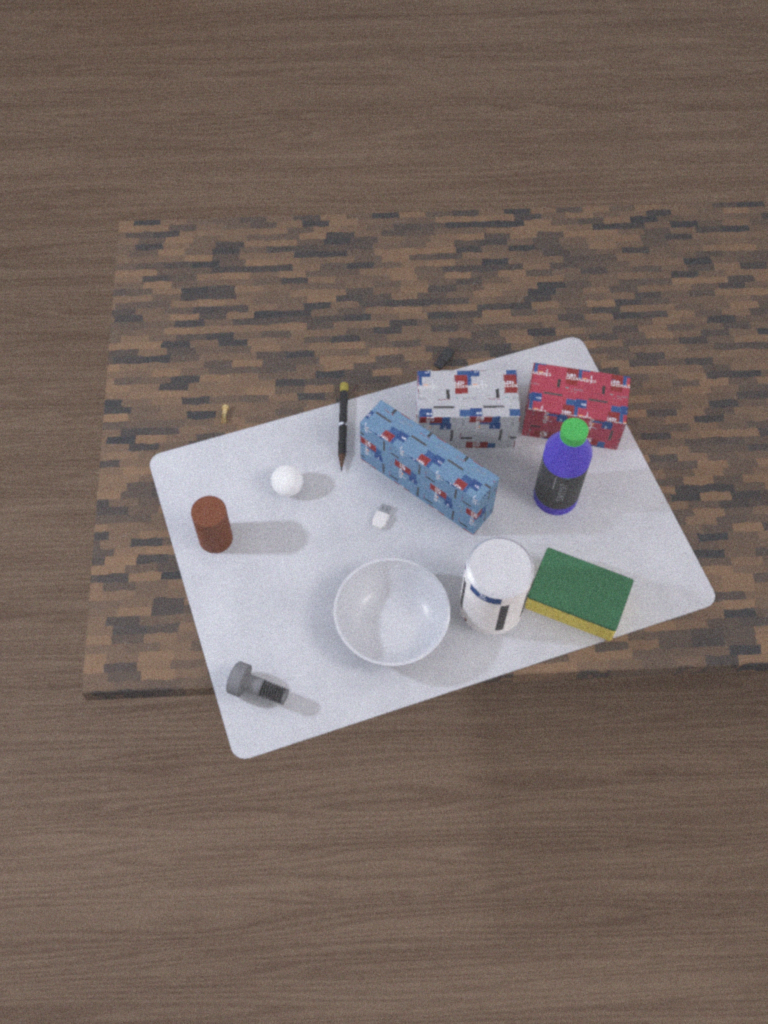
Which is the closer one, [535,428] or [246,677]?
[246,677]

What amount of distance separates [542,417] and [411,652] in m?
0.336

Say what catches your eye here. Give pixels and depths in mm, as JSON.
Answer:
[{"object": "bolt", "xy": [253, 684], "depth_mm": 1254}, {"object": "cylinder", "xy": [212, 524], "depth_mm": 1300}]

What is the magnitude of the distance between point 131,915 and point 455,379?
998 mm

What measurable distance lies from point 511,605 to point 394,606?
0.499 feet

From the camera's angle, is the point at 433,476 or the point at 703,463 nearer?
the point at 433,476

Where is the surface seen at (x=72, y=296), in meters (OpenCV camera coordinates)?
(-0.638, -0.441, 2.342)

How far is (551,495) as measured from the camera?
1351mm

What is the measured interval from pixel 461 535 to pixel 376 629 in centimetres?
16.0

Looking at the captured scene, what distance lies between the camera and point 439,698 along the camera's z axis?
194.5cm

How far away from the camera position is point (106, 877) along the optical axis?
180.1 centimetres

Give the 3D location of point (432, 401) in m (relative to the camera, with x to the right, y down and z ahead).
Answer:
(0.058, -0.133, 1.379)

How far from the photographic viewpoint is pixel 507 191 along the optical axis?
2487 millimetres

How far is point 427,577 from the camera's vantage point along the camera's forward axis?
1.314 m

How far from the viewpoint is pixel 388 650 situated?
130.0cm

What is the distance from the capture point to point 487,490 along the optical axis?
4.283 ft

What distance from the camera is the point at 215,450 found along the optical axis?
56.21 inches
